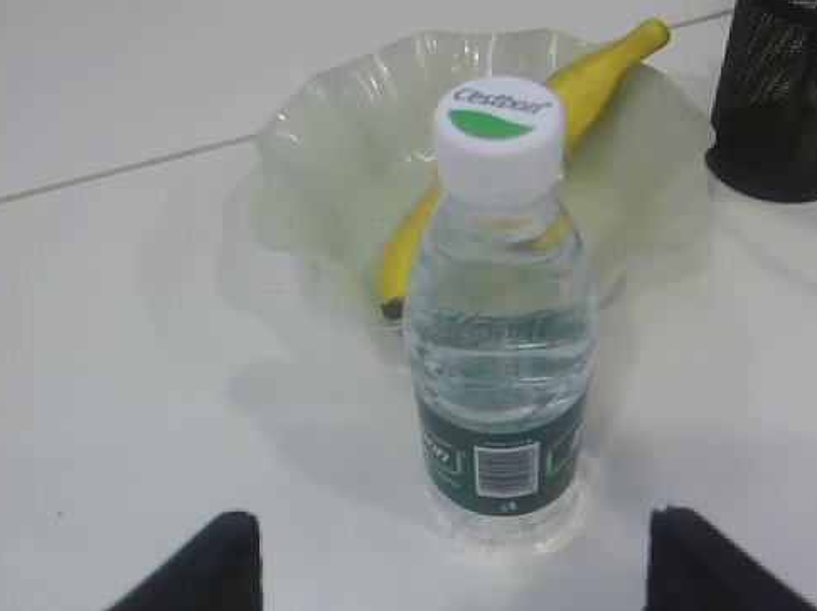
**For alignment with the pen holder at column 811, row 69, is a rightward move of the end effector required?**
yes

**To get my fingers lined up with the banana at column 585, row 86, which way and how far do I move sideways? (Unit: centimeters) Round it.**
7cm to the right or so.

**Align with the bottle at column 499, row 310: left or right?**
I'm going with right.

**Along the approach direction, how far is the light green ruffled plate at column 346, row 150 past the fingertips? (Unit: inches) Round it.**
Looks like 13in.

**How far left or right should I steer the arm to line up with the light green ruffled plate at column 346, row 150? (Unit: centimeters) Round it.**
5cm to the left or so.

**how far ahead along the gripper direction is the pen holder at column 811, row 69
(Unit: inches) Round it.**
Around 12in forward.

